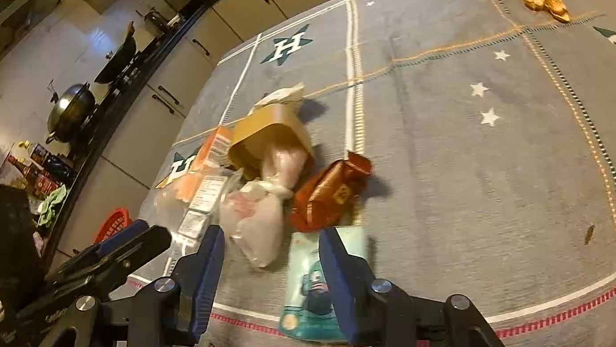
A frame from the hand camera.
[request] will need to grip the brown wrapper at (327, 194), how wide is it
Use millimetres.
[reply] 34 mm
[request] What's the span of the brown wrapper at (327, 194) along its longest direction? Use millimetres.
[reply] 69 mm
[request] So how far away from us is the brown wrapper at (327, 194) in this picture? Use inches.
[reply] 7.1 in
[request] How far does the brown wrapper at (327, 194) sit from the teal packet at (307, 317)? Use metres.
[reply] 0.082 m
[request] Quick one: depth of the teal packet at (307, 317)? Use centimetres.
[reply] 14.7 cm
